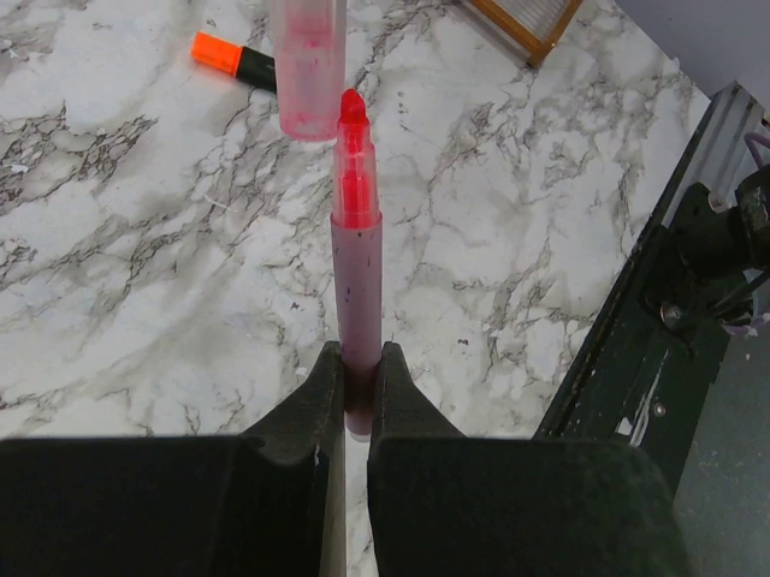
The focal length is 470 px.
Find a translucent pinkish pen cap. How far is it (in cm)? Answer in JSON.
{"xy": [308, 27], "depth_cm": 7.7}
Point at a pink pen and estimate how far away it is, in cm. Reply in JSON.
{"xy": [356, 216], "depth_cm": 9.6}
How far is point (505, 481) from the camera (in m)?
0.03
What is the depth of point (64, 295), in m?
0.29
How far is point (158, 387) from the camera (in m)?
0.29
